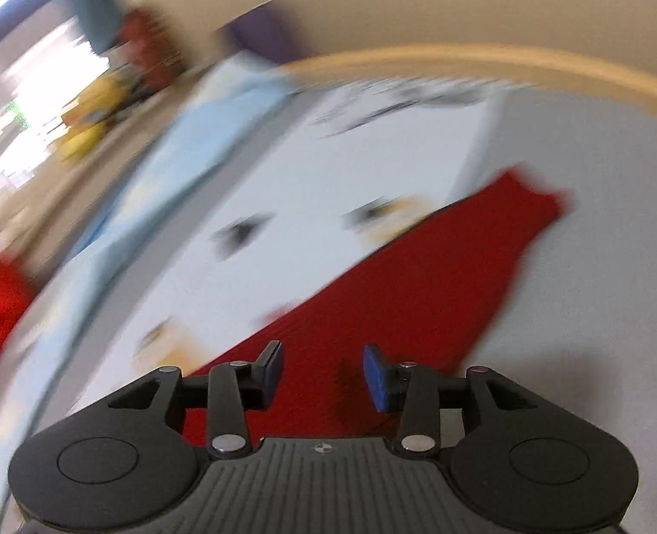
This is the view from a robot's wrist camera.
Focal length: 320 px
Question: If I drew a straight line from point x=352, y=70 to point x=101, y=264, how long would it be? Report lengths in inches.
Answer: 21.5 inches

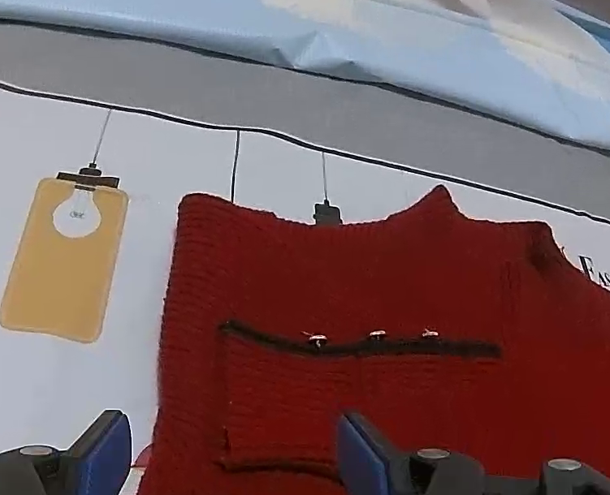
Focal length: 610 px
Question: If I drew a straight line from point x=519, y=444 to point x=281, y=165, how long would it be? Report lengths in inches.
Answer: 9.7 inches

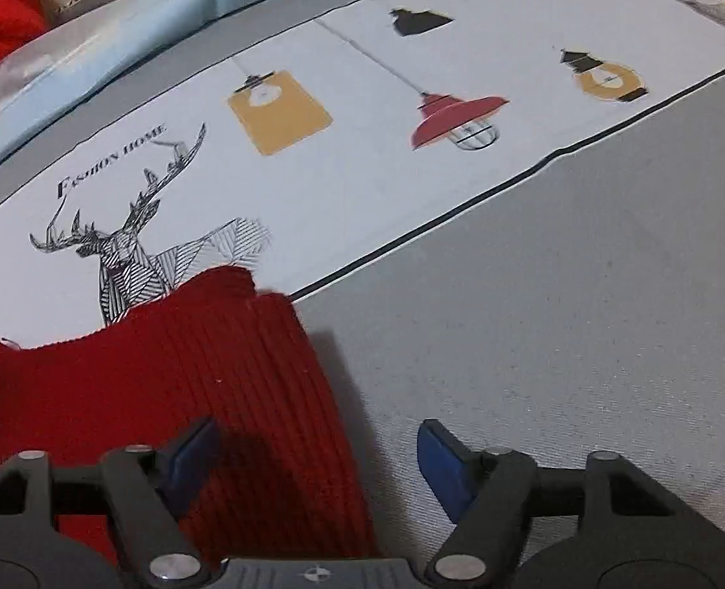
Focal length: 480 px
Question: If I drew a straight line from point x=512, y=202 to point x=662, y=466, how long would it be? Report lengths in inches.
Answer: 6.3 inches

